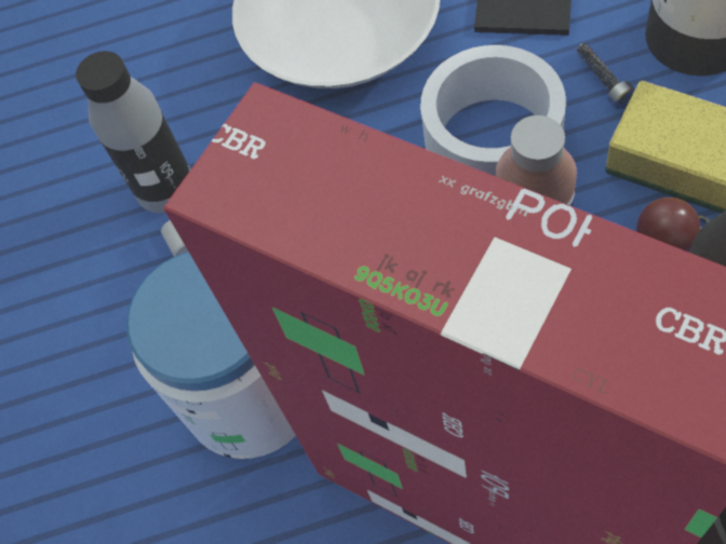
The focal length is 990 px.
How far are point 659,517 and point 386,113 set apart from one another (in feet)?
1.462

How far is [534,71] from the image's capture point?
667 millimetres

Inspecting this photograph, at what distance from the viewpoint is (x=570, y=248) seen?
0.301 m

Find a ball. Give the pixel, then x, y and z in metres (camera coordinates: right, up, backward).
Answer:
(670, 222), at (0.191, 0.031, -0.609)

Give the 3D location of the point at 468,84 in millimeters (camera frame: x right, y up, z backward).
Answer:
(75, 133, -697)

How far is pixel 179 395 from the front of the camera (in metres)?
0.521

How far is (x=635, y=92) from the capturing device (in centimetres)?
66.3

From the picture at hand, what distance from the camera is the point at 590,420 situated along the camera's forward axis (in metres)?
0.290

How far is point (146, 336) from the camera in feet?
1.702

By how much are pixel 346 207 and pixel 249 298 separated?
0.066 metres

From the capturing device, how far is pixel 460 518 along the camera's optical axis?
0.500m

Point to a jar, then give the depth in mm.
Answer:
(202, 364), 507 mm

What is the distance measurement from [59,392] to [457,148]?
1.002 ft

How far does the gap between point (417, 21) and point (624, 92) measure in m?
0.164

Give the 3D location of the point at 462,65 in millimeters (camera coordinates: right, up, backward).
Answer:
(69, 142, -676)

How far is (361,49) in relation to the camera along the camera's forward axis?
749mm

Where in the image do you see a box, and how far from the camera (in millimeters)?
[482,336], 291 millimeters
